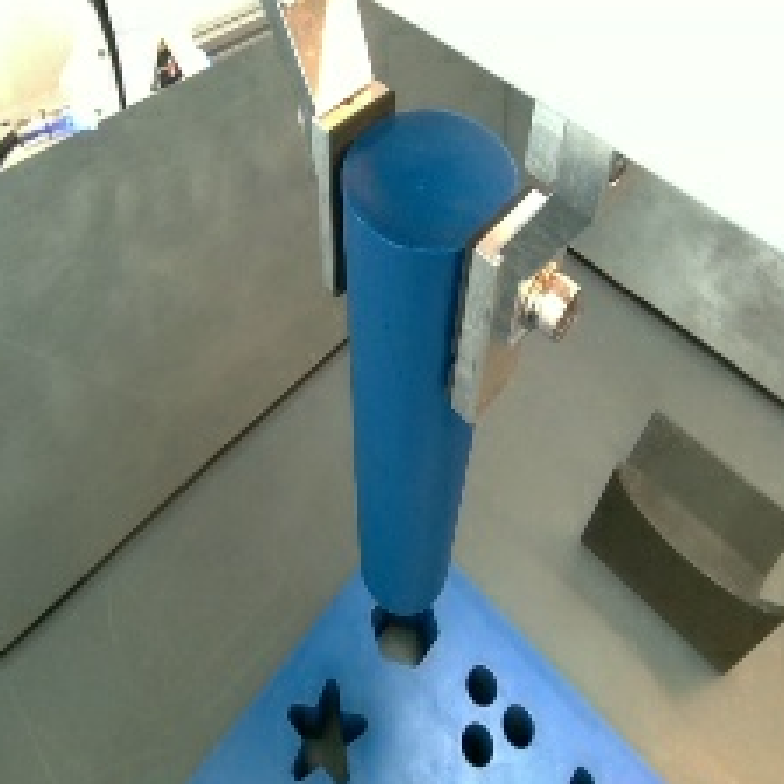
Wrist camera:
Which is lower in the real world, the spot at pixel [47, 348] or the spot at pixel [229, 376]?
The spot at pixel [229, 376]
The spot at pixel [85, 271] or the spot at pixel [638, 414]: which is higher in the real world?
The spot at pixel [85, 271]
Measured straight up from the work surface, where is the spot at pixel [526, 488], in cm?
Around 0.0 centimeters
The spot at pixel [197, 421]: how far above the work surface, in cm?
Around 2.4 centimeters
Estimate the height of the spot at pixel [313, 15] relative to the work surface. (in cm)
Around 32.8 centimeters
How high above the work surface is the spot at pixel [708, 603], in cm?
Around 4.1 centimeters
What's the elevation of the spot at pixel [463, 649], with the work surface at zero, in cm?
Around 5.0 centimeters
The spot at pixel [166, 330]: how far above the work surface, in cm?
Around 7.0 centimeters
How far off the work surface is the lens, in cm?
Around 38.1 centimeters
